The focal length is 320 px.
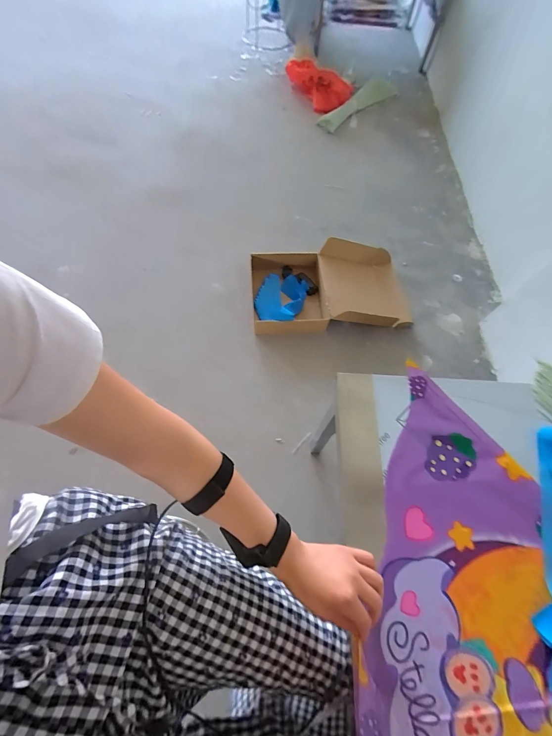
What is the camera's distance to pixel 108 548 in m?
0.354

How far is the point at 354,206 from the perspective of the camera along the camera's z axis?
1.284 m

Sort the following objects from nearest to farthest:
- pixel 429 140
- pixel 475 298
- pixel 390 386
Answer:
pixel 390 386 → pixel 475 298 → pixel 429 140

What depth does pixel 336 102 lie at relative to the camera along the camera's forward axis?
6.554 feet

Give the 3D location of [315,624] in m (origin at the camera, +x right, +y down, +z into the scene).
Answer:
(0.054, 0.350, 0.429)

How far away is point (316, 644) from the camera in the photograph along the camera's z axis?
41.0 centimetres

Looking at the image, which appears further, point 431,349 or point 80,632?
point 431,349

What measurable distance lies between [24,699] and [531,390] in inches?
30.36

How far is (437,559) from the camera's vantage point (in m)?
0.453

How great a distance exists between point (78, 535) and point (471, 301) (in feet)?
4.601

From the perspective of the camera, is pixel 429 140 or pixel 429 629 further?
pixel 429 140

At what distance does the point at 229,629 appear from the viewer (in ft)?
1.210

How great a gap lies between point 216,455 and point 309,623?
279 millimetres

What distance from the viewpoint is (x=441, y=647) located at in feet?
1.339

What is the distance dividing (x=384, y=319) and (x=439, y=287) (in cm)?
34.2

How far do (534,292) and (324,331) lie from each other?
0.720 meters

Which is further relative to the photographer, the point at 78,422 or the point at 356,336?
the point at 356,336

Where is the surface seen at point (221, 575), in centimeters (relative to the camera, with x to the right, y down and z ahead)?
(-7.0, 26.6, 40.5)

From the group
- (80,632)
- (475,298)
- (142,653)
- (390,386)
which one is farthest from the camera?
(475,298)

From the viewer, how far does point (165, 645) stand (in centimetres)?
33.8

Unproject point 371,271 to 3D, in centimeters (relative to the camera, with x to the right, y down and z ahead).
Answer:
(38.3, -38.9, 126.8)

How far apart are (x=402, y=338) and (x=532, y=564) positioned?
2.663 ft

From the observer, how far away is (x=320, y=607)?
0.375m
